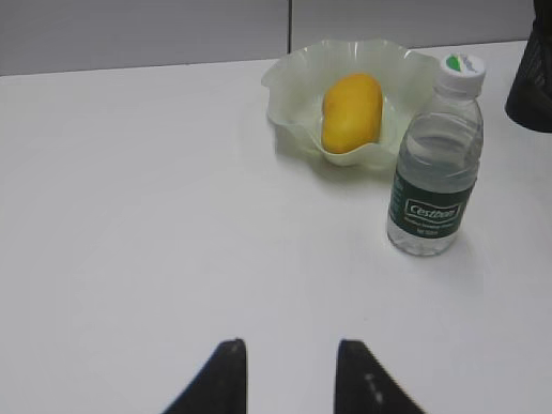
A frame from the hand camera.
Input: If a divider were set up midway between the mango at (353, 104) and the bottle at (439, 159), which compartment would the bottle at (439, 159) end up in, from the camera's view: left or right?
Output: right
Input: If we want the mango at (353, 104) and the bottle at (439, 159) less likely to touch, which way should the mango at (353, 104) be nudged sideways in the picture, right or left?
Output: left
